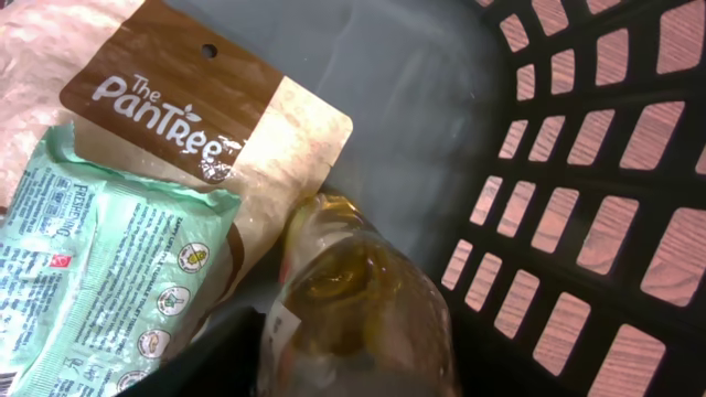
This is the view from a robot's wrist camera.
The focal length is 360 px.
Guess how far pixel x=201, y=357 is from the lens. 65 millimeters
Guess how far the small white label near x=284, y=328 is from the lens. 71 millimeters
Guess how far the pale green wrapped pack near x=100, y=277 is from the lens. 134 millimeters
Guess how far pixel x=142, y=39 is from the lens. 155 millimeters
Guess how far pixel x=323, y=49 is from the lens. 184 millimeters
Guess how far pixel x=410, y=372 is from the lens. 64 millimeters
